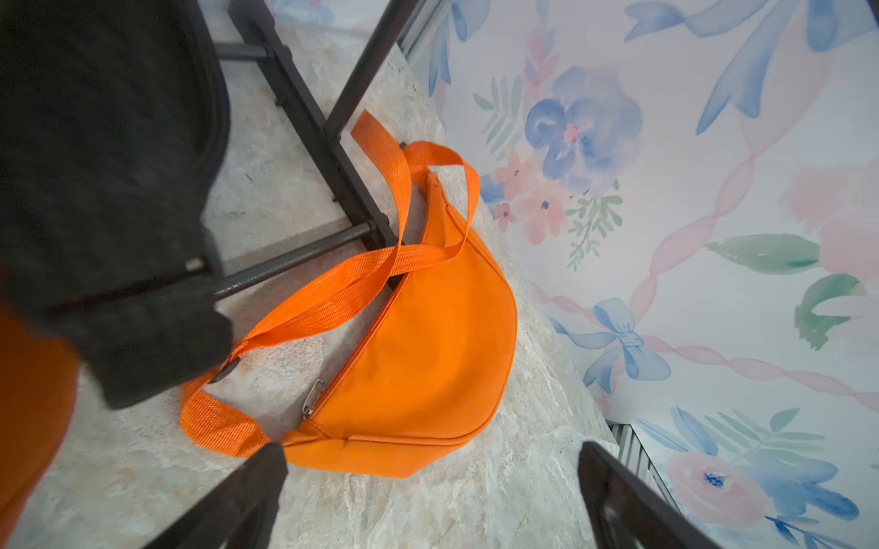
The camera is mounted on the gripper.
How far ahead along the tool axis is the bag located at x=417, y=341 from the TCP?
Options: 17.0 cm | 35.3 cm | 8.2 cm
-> 17.0 cm
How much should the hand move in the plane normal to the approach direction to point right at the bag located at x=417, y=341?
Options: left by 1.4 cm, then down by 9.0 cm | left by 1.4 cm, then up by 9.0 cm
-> left by 1.4 cm, then down by 9.0 cm
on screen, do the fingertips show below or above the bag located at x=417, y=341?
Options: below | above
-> below
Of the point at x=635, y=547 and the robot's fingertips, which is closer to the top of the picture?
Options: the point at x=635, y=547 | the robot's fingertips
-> the robot's fingertips
